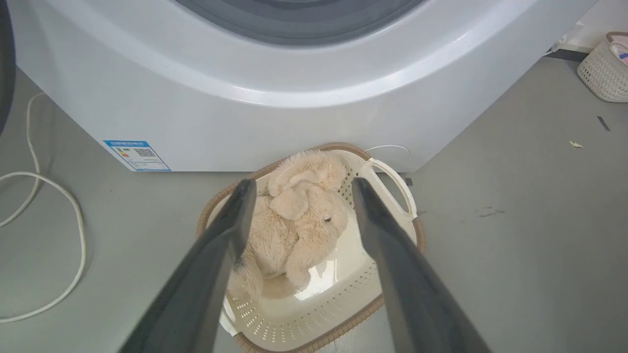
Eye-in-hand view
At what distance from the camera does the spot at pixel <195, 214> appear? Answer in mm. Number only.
505
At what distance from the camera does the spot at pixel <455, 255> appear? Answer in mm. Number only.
551
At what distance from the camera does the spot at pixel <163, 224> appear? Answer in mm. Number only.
490
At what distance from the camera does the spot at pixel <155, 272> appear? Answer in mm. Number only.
453
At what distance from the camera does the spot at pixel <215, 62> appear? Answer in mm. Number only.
305
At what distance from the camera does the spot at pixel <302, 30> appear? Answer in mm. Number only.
282
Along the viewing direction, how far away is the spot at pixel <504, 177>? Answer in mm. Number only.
653
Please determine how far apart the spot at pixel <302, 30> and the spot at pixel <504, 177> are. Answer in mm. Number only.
673
